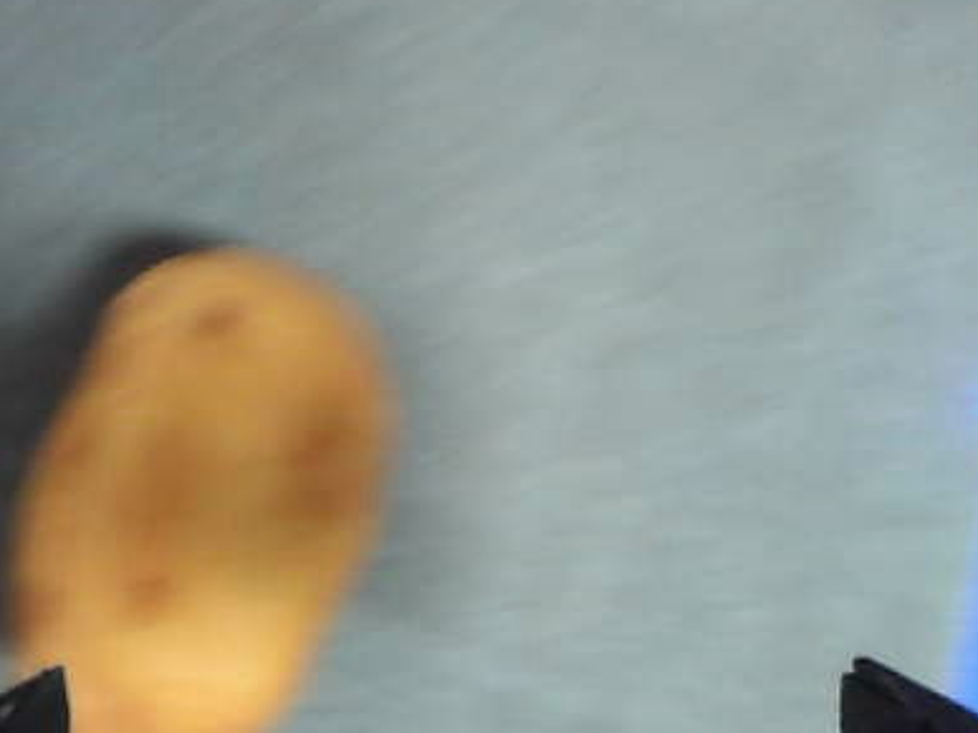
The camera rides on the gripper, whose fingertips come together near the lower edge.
1. Measure the sideways offset of the potato seen at (200, 501) from the jaws.
Left 1.6 inches
2. Along the gripper's pointing direction, how far is the fingertip plane from the potato seen at (200, 501)?
About 2.3 inches
